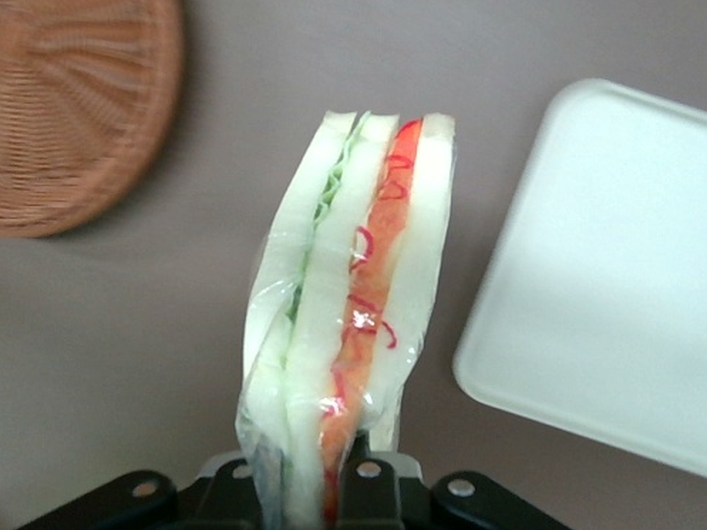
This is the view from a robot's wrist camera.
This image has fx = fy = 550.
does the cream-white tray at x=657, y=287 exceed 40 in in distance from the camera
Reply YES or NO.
NO
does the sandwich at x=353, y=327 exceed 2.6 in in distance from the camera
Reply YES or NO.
YES
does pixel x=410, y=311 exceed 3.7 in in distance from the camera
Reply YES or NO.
YES
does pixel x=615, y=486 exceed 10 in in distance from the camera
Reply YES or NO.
YES
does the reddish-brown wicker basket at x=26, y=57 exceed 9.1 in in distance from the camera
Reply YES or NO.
YES
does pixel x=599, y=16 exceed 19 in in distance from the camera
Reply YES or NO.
NO
